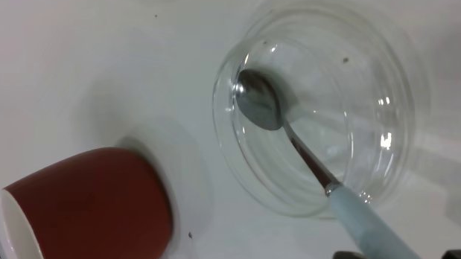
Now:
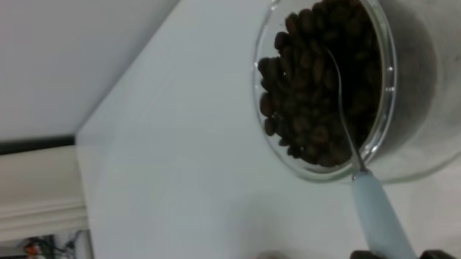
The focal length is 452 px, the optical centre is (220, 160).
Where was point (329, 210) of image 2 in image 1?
[152, 63]
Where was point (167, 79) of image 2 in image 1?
out of view
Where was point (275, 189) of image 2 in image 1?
[107, 67]
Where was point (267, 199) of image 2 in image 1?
[105, 82]
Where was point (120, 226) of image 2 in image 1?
hidden
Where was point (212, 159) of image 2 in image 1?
[54, 65]
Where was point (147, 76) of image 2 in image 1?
out of view
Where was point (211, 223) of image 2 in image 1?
[72, 139]
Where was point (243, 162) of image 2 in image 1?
[77, 53]
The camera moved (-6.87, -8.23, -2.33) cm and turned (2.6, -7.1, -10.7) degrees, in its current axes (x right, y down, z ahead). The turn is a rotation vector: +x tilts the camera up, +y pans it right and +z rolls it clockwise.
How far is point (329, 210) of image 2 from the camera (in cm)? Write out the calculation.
In image 1: (152, 63)
Lens distortion: small
With the camera's turn undone = (152, 63) rotated by (-2.6, 7.1, 10.7) degrees = (225, 79)
Disparity in y = 79 - 210 = -131 px
Pixels from centre = 79 - 160 = -81 px
Depth = (focal length * move down - pixels from centre * move ahead) / disparity = (452 * (-8.23) - (-81) * (-2.33)) / (-131) = (-3719.96 - 188.73) / (-131) = -3908.69 / (-131) = 29.8 cm
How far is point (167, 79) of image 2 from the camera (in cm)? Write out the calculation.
In image 1: out of view, so can't triangulate
Depth by eye: about 50.0 cm
